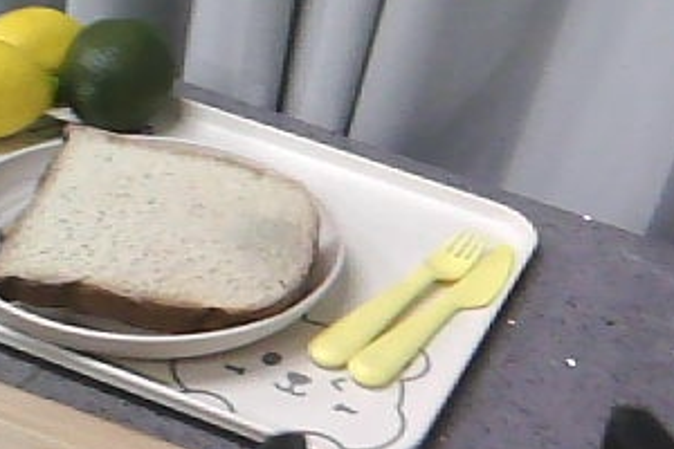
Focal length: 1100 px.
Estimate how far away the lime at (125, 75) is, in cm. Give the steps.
Real span: about 6.2 cm
Edge pixels: (68, 56), (170, 90)
Span in the image = sqrt((170 - 68)^2 + (90 - 56)^2) = 108 px
Distance from the camera = focal length * real span / span in the image = 1100 * 6.2 / 108 = 63.1 cm
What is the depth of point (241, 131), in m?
0.726
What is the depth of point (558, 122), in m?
0.782
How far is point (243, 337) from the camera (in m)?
0.510
